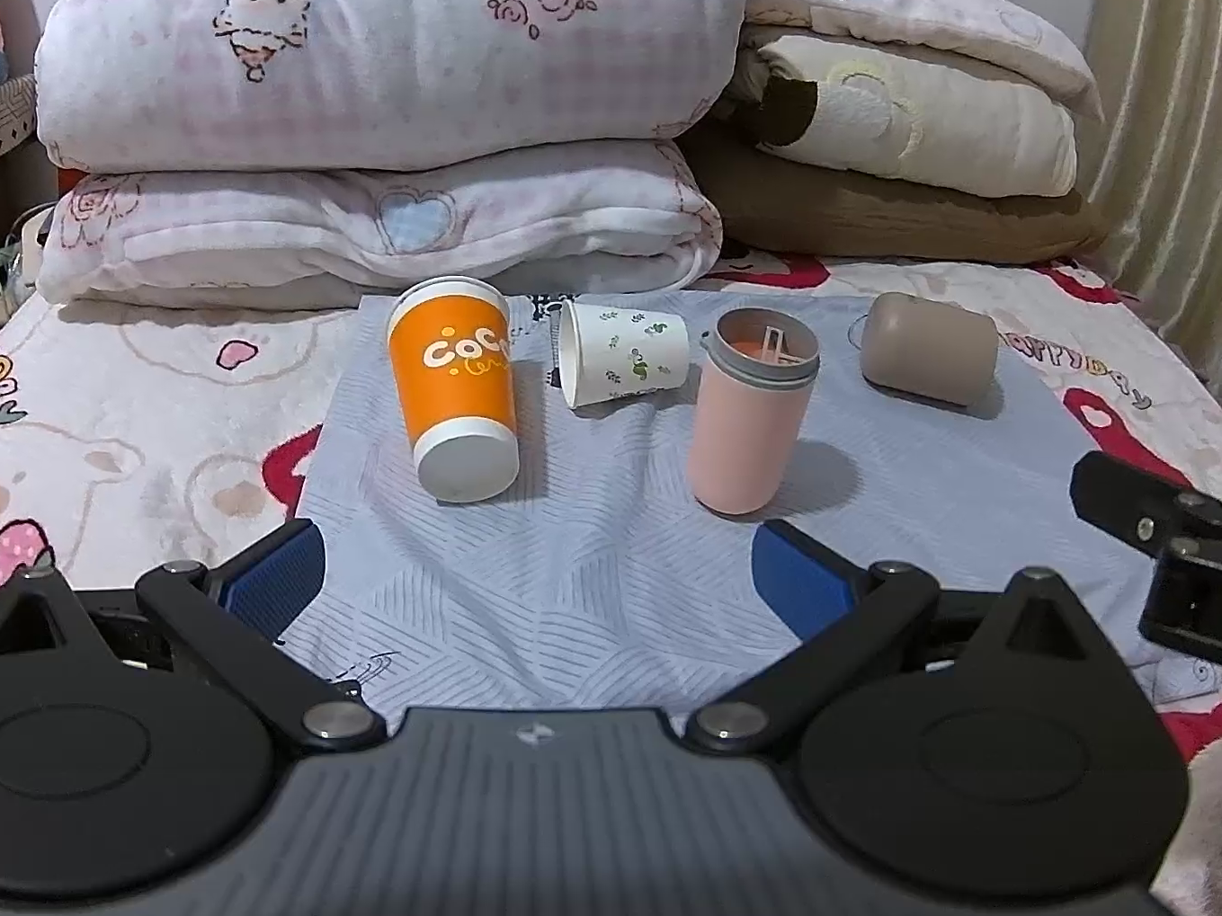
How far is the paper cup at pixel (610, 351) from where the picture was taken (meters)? It's roughly 0.441 m from the lens.
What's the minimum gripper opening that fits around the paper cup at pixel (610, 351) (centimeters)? I'd estimate 6.0 cm.
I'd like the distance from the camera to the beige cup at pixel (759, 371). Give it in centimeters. I'd say 32.4 cm.
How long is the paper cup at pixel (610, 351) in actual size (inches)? 3.7 in, roughly.
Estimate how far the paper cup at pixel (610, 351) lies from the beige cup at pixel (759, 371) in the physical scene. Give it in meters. About 0.134 m, straight-line.
